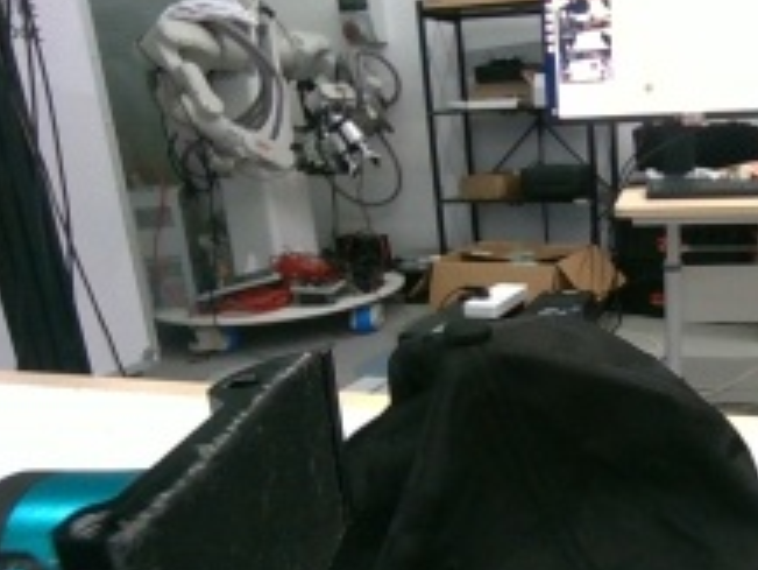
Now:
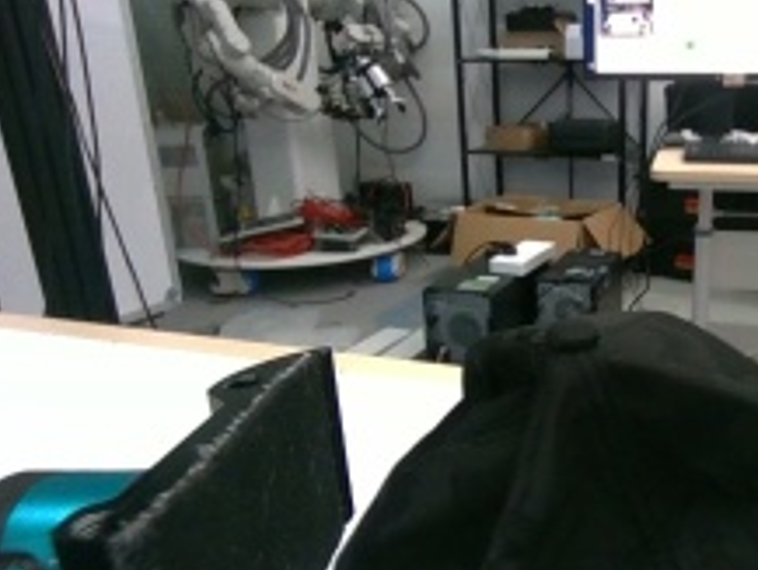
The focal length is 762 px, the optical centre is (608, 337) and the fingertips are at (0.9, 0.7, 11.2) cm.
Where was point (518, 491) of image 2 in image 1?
[416, 472]
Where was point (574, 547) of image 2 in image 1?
[475, 524]
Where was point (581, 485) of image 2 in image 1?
[478, 466]
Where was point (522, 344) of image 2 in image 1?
[427, 344]
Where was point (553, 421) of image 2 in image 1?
[447, 407]
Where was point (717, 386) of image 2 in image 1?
[603, 373]
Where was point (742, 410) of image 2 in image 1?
[626, 394]
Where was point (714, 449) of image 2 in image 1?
[604, 431]
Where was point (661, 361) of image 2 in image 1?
[551, 352]
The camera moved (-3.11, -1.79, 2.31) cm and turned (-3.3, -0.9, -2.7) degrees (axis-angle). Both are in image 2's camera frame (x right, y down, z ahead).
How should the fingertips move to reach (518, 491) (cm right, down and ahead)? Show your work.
Match in image 1: (416, 472)
Lens distortion: small
With the camera's turn undone = (416, 472) rotated by (3.3, 0.9, 2.7) degrees = (425, 418)
Shift in x = 425 - 518 = -93 px
Pixels from centre = 425 - 608 = -183 px
Depth = (focal length · move right - pixels from centre · move ahead) / shift = (762 · (-3.11) - (-183) · 2.31) / (-93) = (-2369.82 - (-422.73)) / (-93) = -1947.09 / (-93) = 20.9 cm
Right of the camera = (x - centre x) · depth / focal length = (518 - 608) · 20.9 / 762 = -2.5 cm
Down from the camera = (y - centre y) · depth / focal length = (491 - 337) · 20.9 / 762 = 4.2 cm
Offset = (right, down, depth) - fingertips = (-2.5, 4.2, 20.9) - (0.9, 0.7, 11.2) = (-3.4, 3.5, 9.7) cm
Between the fingers? no
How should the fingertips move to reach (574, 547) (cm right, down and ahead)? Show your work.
Match in image 1: (475, 524)
Lens distortion: small
With the camera's turn undone = (475, 524) rotated by (3.3, 0.9, 2.7) degrees = (481, 472)
Shift in x = 481 - 574 = -93 px
Pixels from centre = 481 - 608 = -127 px
Depth = (focal length · move right - pixels from centre · move ahead) / shift = (762 · (-3.11) - (-127) · 2.31) / (-93) = (-2369.82 - (-293.37)) / (-93) = -2076.45 / (-93) = 22.3 cm
Right of the camera = (x - centre x) · depth / focal length = (574 - 608) · 22.3 / 762 = -1.0 cm
Down from the camera = (y - centre y) · depth / focal length = (547 - 337) · 22.3 / 762 = 6.1 cm
Offset = (right, down, depth) - fingertips = (-1.0, 6.1, 22.3) - (0.9, 0.7, 11.2) = (-1.9, 5.4, 11.1) cm
Between the fingers? no
